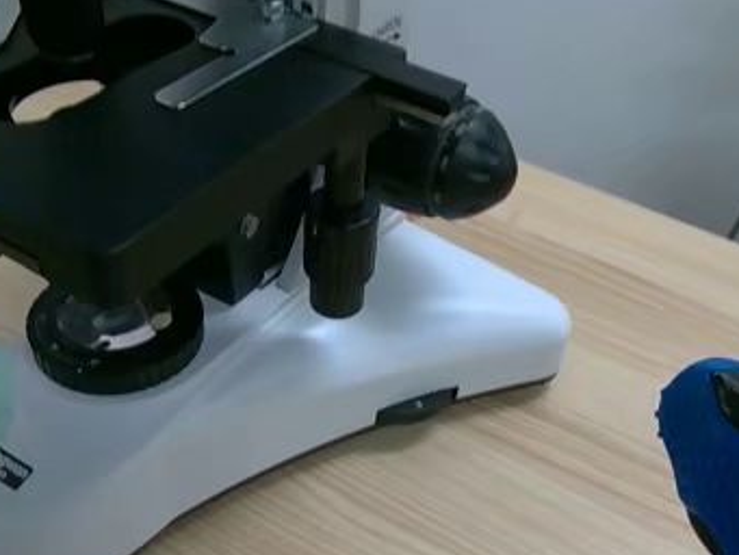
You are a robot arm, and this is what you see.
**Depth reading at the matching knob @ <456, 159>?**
About 12 inches.

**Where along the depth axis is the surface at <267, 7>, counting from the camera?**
About 12 inches.

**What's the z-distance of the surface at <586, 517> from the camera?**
About 15 inches.

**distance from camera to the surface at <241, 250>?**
About 12 inches.

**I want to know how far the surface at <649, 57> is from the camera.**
About 53 inches.

